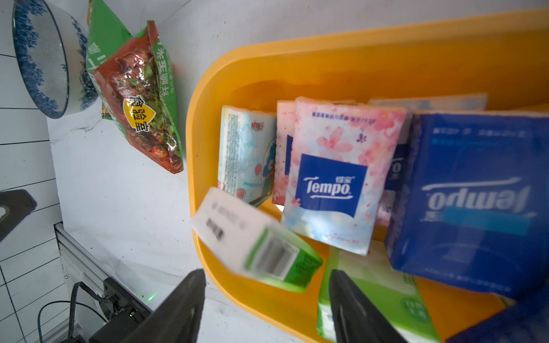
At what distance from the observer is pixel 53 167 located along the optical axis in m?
0.41

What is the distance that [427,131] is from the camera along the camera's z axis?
79 mm

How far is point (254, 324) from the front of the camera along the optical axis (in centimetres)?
23.6

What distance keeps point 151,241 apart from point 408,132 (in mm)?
339

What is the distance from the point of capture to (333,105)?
3.63 inches

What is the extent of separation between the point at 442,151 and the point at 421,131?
1.1 centimetres

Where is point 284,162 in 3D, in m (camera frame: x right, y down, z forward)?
(0.012, -0.006, 0.135)

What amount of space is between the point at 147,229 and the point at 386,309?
31.2cm

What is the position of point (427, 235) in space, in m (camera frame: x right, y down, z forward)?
(0.073, 0.027, 0.088)

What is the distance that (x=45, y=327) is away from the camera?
1.648 feet

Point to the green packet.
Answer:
(255,243)

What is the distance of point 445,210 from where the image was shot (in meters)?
0.08

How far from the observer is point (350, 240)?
104mm

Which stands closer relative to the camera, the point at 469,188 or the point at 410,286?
the point at 469,188

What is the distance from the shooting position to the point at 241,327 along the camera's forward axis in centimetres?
24.7

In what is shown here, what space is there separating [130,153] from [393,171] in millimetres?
310

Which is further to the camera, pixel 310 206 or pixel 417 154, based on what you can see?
pixel 310 206

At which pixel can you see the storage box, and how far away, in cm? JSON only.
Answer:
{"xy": [196, 149], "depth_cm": 13.3}

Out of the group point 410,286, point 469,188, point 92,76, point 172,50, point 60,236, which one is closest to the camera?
point 469,188
